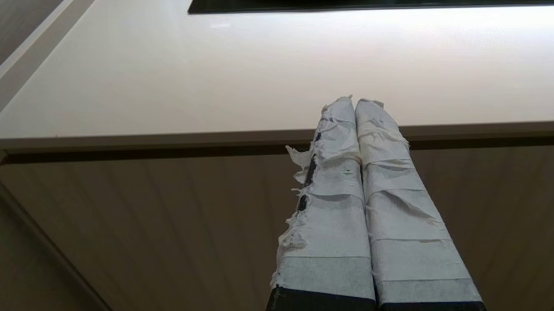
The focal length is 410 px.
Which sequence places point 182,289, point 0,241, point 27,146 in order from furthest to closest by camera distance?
point 182,289, point 0,241, point 27,146

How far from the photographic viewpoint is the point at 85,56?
582mm

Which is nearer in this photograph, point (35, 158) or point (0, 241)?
point (35, 158)

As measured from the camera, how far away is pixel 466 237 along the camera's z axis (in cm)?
57.4

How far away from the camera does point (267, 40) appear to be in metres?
0.58

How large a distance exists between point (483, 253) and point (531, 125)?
0.866 ft

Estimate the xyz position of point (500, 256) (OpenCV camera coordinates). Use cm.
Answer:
(35.0, 15.9, 61.2)

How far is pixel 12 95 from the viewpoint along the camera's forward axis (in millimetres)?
528

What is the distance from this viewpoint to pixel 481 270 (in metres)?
0.64

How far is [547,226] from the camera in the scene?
1.800 feet

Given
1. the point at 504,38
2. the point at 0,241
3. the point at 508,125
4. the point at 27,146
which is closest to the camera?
the point at 508,125

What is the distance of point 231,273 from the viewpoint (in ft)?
2.18

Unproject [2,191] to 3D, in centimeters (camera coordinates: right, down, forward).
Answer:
(-35.5, 4.6, 57.6)

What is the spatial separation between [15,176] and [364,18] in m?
0.51

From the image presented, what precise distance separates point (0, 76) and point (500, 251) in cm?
71.9

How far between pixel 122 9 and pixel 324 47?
1.147 ft

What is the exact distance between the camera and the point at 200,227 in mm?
573

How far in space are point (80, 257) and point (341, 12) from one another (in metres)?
0.54

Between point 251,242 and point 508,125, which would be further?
point 251,242

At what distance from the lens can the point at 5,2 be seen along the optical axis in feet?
1.98

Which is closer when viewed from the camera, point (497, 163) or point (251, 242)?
point (497, 163)

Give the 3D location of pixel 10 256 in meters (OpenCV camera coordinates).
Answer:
(-0.386, 0.146, 0.645)

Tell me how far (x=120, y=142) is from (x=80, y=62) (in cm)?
17.8
